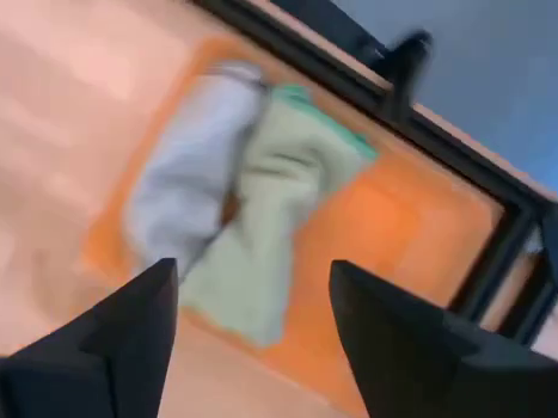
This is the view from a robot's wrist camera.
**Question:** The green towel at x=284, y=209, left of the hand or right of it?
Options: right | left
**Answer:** right

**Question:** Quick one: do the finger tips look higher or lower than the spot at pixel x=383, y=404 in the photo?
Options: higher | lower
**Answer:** higher

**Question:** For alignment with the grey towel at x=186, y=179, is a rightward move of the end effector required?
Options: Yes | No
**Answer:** No

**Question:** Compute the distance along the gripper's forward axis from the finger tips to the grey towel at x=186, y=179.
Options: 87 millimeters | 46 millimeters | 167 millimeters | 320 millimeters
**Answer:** 167 millimeters

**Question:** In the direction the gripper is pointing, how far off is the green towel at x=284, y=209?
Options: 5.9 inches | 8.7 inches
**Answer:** 5.9 inches

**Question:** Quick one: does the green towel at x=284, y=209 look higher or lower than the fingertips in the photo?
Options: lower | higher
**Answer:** higher

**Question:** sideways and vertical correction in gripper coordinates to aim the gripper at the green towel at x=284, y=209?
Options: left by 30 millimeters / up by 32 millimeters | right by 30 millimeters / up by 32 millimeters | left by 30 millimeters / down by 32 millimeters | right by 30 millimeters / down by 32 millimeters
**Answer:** right by 30 millimeters / down by 32 millimeters

